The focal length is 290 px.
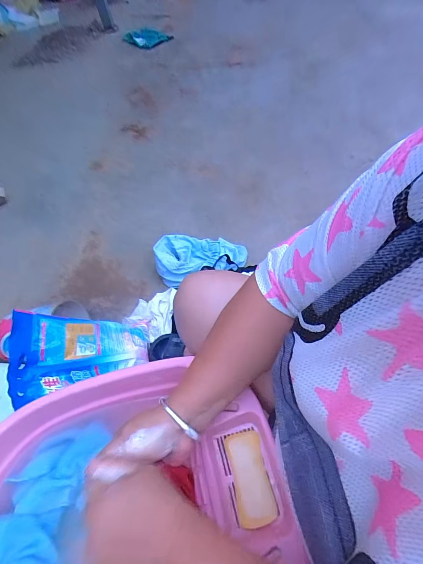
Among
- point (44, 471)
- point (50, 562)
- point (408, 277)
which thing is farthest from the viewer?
point (44, 471)

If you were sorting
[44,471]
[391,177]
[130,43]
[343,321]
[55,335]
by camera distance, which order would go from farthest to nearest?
[130,43] → [55,335] → [44,471] → [343,321] → [391,177]

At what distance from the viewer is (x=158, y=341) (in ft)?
2.841

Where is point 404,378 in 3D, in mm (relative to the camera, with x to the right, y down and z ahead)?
(118, 59, 176)

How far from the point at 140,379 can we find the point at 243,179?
110.3 centimetres

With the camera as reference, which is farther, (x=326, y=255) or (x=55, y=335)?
(x=55, y=335)

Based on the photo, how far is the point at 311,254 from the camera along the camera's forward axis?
11.29 inches

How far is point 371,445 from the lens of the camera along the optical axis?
19.4cm

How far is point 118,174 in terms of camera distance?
138.9 cm

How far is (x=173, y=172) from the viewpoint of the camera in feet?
4.634

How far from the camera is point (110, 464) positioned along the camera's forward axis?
0.278 m

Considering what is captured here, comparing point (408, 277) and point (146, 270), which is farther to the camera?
point (146, 270)

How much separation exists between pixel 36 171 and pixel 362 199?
5.385ft

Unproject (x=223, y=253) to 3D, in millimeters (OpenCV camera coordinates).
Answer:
(44, -102, 1025)

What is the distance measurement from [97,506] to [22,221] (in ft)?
4.403

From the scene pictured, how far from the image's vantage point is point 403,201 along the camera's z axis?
186 mm

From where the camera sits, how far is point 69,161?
159.5 cm

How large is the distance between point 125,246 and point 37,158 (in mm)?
953

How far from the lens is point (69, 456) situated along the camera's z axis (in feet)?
1.484

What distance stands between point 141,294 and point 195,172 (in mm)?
717

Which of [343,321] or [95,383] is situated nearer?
[343,321]

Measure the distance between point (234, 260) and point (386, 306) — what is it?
0.825 m

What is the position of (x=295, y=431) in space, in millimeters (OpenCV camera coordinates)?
(80, 143, 273)
